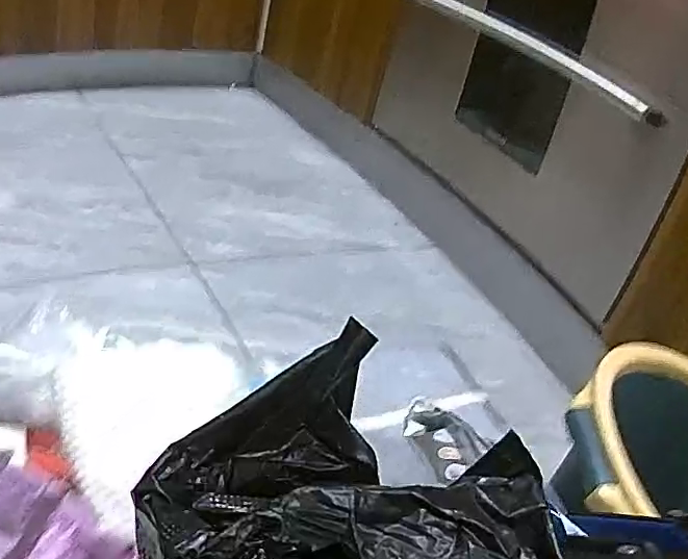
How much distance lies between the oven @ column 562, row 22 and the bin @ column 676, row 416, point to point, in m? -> around 0.544 m
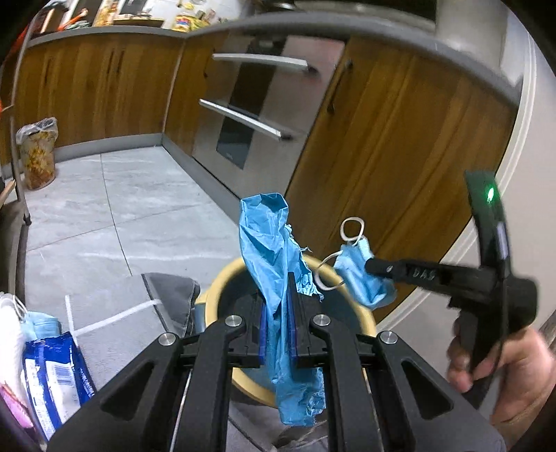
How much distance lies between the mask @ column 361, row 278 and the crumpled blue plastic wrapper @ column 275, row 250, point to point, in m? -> around 0.136 m
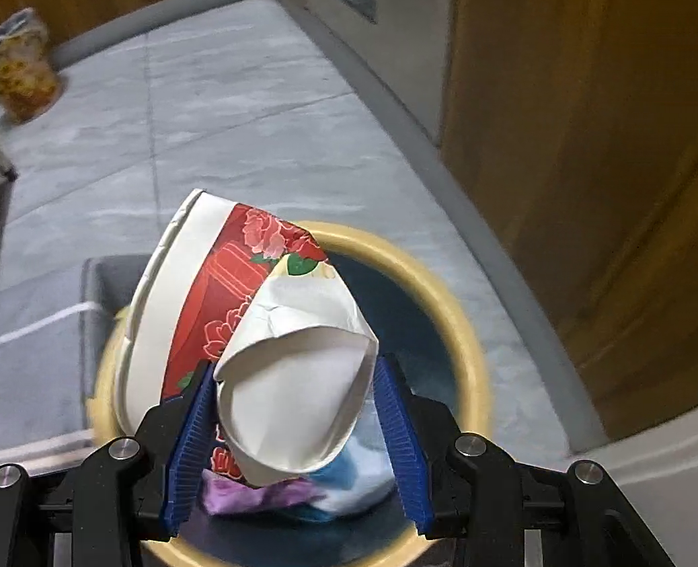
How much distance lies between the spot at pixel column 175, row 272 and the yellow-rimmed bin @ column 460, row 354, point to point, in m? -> around 0.186 m
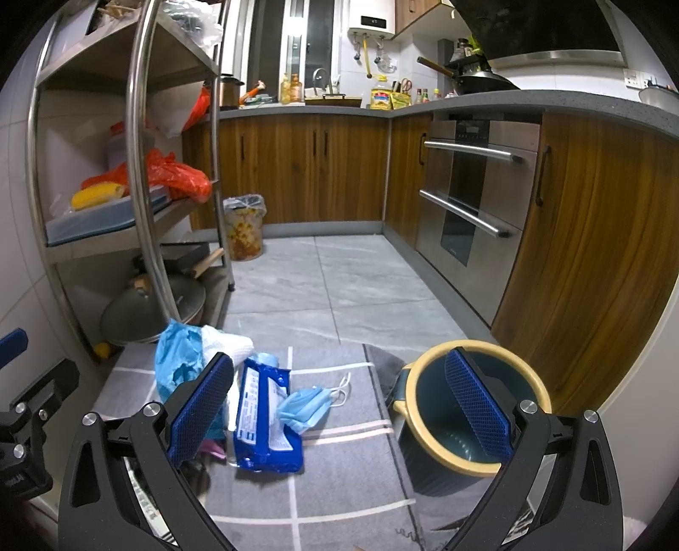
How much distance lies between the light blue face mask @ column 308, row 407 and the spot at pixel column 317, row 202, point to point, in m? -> around 1.310 m
